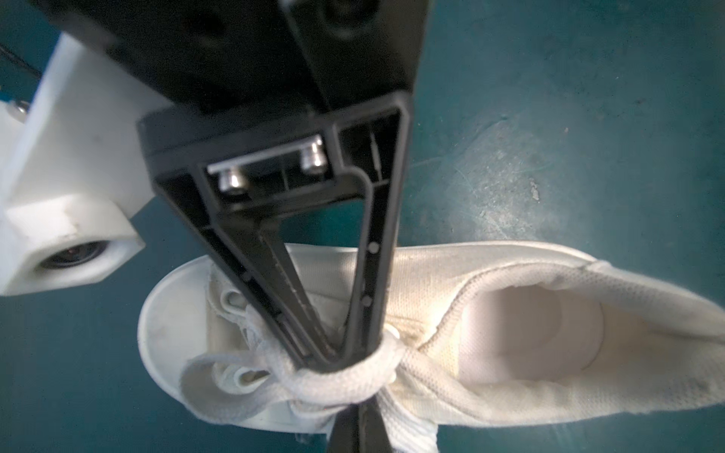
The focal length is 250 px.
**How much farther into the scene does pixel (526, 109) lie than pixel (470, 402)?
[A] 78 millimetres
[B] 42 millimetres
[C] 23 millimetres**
A

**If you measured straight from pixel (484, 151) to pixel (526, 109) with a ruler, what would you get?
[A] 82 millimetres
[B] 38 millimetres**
B

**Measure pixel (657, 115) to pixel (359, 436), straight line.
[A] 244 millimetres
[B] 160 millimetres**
A

